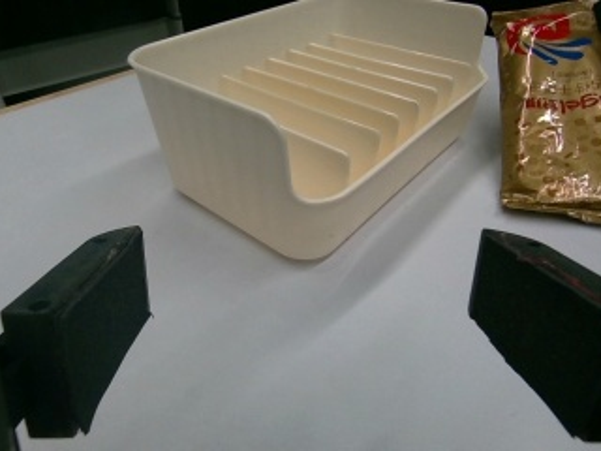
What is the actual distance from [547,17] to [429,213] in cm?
17.1

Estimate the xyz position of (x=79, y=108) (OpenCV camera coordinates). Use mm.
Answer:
(-215, -114, 380)

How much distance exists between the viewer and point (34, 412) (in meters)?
0.063

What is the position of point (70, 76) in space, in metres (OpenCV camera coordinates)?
(-0.859, -0.558, 1.454)

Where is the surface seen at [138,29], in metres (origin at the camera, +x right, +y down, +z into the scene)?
(-0.636, -0.768, 1.543)

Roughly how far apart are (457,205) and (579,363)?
21.6cm

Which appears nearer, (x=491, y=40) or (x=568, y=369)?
(x=568, y=369)

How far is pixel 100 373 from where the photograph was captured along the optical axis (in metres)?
0.072

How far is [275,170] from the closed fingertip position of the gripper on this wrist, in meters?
0.084

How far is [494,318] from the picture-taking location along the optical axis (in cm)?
9.4

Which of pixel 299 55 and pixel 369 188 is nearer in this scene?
pixel 369 188

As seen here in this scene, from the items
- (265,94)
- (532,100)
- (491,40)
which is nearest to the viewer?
(265,94)

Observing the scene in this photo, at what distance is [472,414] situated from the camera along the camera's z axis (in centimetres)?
17.3

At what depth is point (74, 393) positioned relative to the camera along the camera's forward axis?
0.063 m

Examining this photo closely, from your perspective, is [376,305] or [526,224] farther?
[526,224]

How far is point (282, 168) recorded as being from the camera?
185mm

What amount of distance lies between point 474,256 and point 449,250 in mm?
13

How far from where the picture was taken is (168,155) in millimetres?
252

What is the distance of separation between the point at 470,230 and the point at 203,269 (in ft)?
0.541

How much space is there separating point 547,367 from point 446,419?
10.6 cm

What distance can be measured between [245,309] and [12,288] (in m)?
0.131

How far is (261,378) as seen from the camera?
181mm

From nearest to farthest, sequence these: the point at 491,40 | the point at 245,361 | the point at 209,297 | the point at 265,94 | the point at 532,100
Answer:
1. the point at 245,361
2. the point at 209,297
3. the point at 265,94
4. the point at 532,100
5. the point at 491,40

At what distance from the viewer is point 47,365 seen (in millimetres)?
61

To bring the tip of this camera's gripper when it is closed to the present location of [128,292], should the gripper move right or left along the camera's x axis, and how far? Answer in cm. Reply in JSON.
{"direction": "left", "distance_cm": 3.7}

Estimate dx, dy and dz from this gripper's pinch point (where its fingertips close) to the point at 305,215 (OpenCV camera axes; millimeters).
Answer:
(1, -13, 89)

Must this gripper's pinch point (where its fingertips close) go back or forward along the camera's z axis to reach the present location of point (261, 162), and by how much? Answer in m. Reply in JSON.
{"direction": "forward", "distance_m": 0.079}
